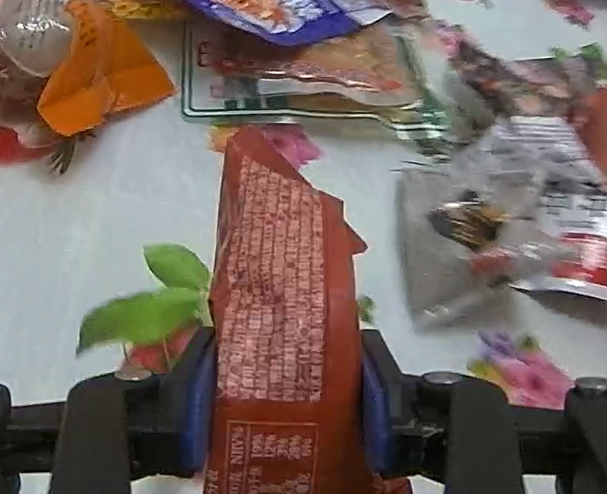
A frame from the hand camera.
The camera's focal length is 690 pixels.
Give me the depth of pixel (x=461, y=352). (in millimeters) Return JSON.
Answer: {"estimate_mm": 298}
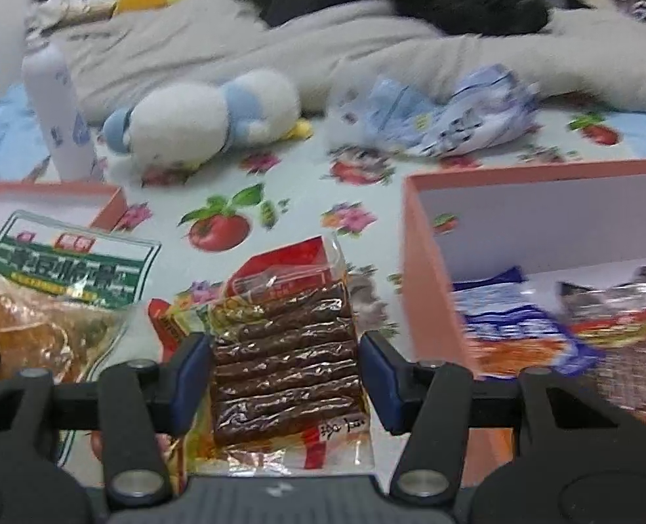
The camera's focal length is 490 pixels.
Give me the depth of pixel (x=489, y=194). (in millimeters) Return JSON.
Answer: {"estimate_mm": 387}
